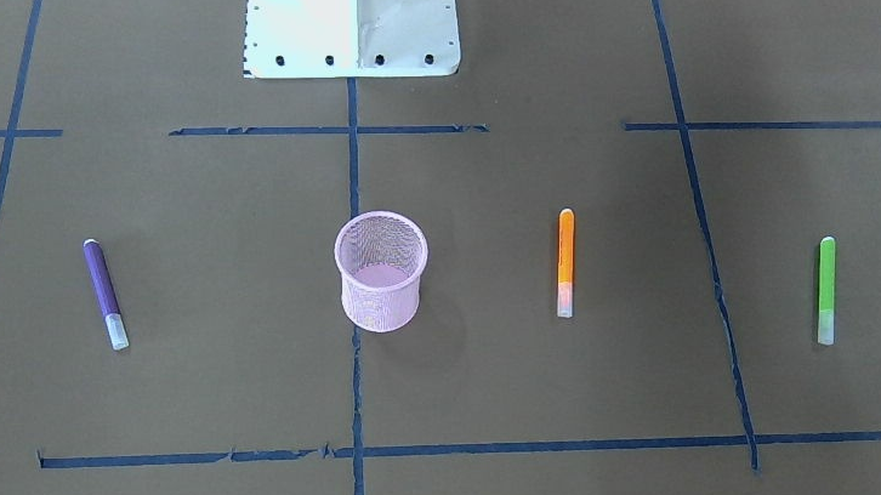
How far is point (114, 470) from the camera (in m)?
0.81
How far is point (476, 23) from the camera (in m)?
1.07
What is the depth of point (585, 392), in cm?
87.4
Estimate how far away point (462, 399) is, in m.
0.86
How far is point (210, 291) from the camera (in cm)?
89.8
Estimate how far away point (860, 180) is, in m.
1.00
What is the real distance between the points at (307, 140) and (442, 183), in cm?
16.9
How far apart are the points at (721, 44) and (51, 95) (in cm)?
83.6
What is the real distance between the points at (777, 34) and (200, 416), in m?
0.87
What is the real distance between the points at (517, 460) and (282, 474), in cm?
23.4
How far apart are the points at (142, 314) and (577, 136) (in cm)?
54.4
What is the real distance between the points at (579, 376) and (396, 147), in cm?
34.7
